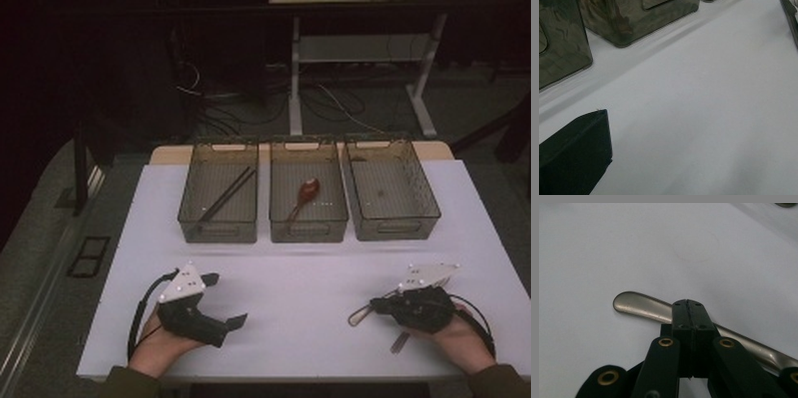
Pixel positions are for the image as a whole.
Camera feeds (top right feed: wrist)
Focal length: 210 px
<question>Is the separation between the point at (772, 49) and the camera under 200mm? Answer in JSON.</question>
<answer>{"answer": false}</answer>
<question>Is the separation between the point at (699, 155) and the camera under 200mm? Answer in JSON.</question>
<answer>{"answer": true}</answer>
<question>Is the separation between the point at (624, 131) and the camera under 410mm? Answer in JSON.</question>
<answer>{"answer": true}</answer>
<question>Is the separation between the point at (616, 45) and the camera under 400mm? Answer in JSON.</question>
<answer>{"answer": true}</answer>
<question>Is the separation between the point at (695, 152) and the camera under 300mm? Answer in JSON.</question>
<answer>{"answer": true}</answer>
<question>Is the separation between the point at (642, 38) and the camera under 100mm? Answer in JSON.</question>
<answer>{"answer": false}</answer>
